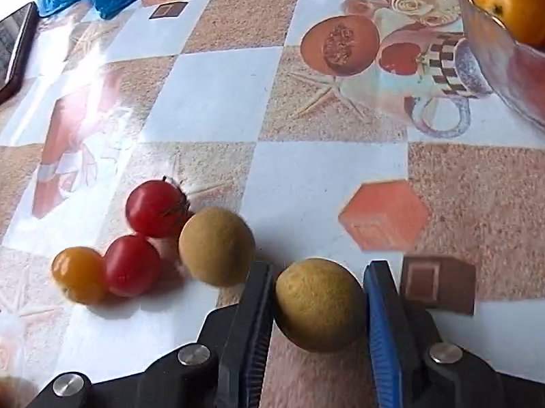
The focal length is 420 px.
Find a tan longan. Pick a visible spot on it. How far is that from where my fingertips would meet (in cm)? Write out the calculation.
Where the fingertips would meet: pixel (320, 286), depth ≈ 12.9 cm
Tan longan: pixel (321, 305), depth ≈ 10.5 cm
Ahead = object depth − fingertip depth = 10.5 − 12.9 = -2.4 cm
Right of the fingertips ≈ 0.0 cm
Down from the fingertips ≈ -0.2 cm
Distance = √(ahead² + right² + down²) = √((-2.4)² + 0.0² + (-0.2)²) = 2.4 cm
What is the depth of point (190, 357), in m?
0.077
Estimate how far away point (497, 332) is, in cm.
11.9
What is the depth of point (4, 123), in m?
0.229
